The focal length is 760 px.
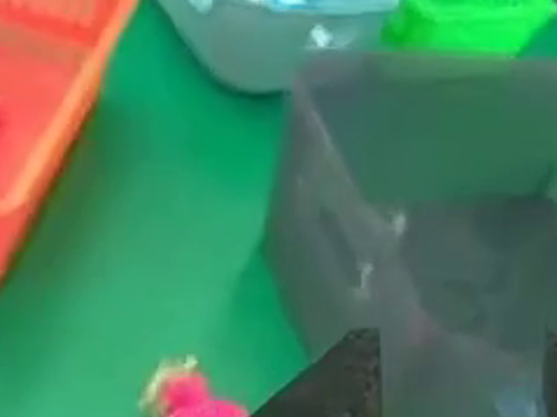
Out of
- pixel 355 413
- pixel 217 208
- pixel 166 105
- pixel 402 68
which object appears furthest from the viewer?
pixel 166 105

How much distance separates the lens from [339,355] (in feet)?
0.304

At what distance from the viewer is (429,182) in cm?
34.9

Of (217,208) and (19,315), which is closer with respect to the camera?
(19,315)

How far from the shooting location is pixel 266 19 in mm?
343

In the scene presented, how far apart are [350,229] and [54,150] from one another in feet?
0.329

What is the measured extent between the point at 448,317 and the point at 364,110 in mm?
94

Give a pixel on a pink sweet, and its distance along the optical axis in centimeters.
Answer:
(187, 415), 22.8 centimeters

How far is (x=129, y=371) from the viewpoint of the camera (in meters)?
0.259

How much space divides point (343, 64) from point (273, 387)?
0.121 m

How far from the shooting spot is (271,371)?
0.272 meters

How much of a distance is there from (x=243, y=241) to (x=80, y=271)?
2.60 inches

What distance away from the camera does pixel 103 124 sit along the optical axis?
344 millimetres

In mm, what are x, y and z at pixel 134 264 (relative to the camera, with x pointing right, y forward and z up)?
(-53, 292, -21)

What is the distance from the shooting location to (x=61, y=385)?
0.249 meters

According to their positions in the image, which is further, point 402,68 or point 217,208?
point 217,208

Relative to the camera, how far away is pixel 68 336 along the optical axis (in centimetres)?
26.3

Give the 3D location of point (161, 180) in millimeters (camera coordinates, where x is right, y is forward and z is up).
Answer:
(-48, 328, 12)
